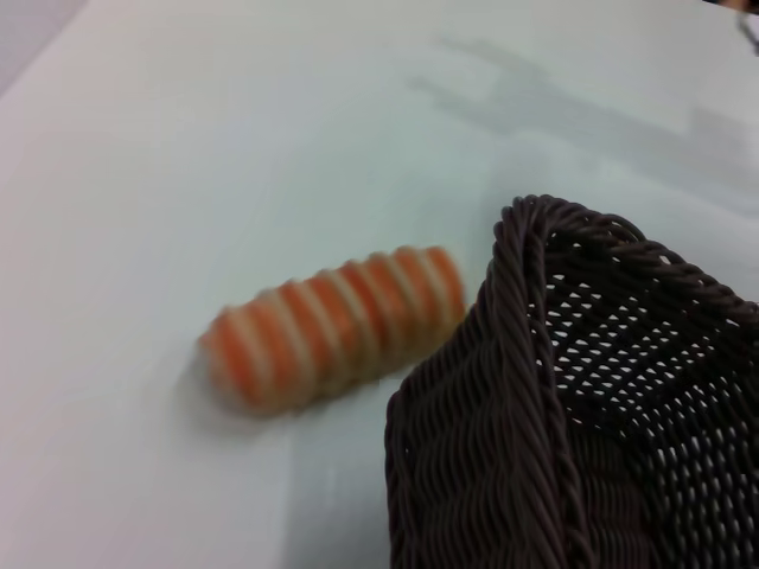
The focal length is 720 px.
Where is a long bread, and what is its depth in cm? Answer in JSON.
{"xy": [331, 326], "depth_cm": 38.9}
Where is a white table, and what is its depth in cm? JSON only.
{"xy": [178, 141], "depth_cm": 50.7}
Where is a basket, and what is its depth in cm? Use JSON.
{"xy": [571, 392], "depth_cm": 38.0}
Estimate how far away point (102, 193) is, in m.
0.47
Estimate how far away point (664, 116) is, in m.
0.58
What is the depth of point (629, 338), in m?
0.35
